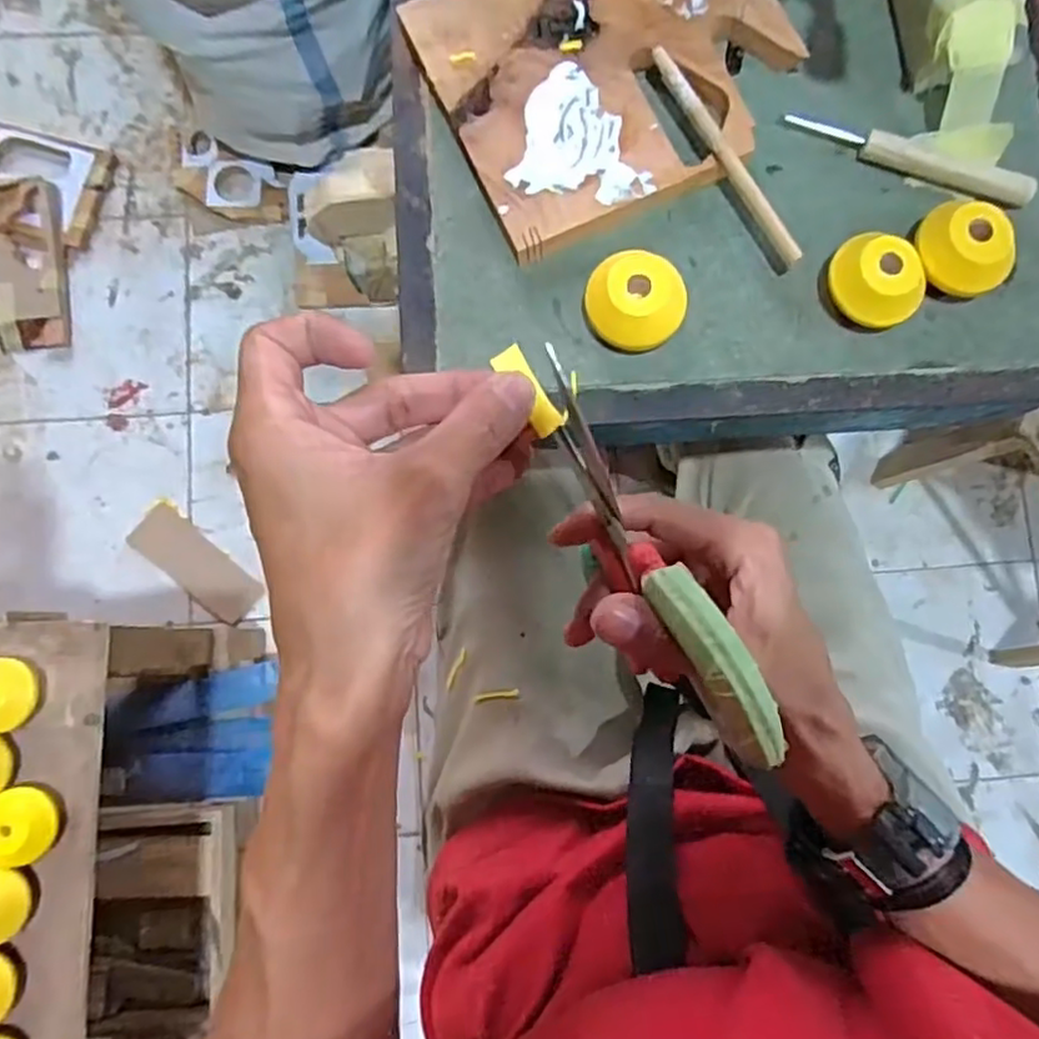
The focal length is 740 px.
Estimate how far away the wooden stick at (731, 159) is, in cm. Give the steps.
Opposite edges: (652, 48), (795, 264)
True span ≈ 13.1 cm
Apparent span = sqrt((795 - 652)^2 + (264 - 48)^2) = 259 px
Distance from the camera = focal length * true span / apparent span = 740 * 13.1 / 259 = 37.4 cm
